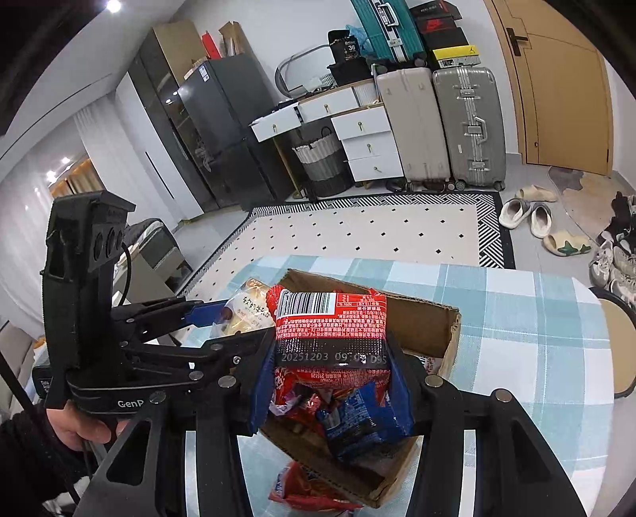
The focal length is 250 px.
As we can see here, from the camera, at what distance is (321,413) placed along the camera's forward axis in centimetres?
20.8

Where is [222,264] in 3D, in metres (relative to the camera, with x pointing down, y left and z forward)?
(-0.085, 0.774, 1.644)

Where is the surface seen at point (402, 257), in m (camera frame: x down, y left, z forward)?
(-0.080, -0.320, 1.039)

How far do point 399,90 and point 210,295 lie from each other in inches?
64.69

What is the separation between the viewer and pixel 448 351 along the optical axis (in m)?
0.148

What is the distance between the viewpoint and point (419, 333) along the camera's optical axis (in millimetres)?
215

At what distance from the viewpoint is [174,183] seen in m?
2.501

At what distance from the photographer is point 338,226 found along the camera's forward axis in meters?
1.421

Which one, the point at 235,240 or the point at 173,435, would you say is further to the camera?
the point at 235,240

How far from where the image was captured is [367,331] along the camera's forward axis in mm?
104

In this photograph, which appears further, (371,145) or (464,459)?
(371,145)

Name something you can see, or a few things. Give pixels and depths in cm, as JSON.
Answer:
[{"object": "blue packet", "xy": [361, 414], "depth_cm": 17.4}, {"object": "red snack packet", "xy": [330, 317], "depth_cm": 10.6}]

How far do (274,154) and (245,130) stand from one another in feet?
1.091

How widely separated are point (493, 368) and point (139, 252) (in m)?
1.546

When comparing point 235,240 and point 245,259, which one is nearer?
point 245,259

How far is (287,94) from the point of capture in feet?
5.295

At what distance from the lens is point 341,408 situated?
0.189 m

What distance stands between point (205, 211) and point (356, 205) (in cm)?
214.6
